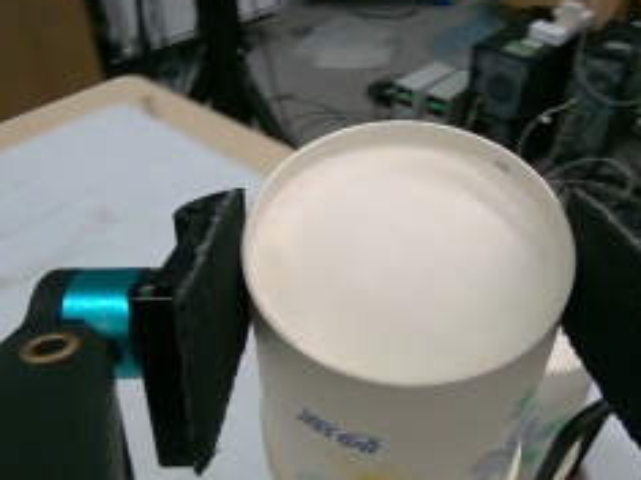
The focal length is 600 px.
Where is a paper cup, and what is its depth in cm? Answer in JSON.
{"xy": [399, 364], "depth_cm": 8.6}
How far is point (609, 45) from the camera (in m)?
1.610
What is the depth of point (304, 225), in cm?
10.3
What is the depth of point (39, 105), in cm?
189.0
